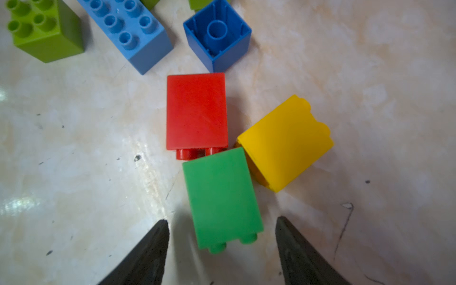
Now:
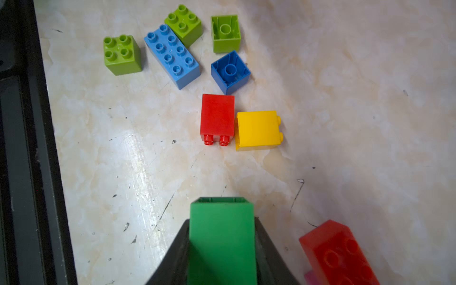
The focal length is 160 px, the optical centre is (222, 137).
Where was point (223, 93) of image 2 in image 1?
[208, 72]
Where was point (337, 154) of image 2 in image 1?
[405, 156]
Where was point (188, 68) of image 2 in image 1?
[148, 36]
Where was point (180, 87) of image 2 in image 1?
[143, 71]
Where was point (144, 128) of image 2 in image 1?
[90, 140]
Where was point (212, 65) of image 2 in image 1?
[185, 25]
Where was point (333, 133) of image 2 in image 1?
[395, 120]
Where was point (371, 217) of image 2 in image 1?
out of view
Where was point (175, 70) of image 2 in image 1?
[125, 40]
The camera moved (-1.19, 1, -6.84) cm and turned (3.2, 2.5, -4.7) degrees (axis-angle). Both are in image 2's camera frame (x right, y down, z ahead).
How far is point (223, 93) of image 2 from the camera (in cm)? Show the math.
Same point in image 1: (208, 72)
Lens distortion: small, but non-square pixels can throw off triangulation
Depth by eye ≈ 19.0 cm
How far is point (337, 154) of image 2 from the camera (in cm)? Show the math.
Same point in image 1: (405, 156)
Lens distortion: small
Corrected for the turn = (405, 156) rotated by (-3.2, -2.5, 4.7) degrees = (389, 178)
Parallax in x = 389 - 337 = 52 px
Pixels from centre = 389 - 222 = 167 px
Depth = (focal length × move right - pixels from centre × move ahead) / parallax = (160 × (-1.19) - 167 × (-6.84)) / 52 = (-190.4 - (-1142.28)) / 52 = 951.88 / 52 = 18.3 cm
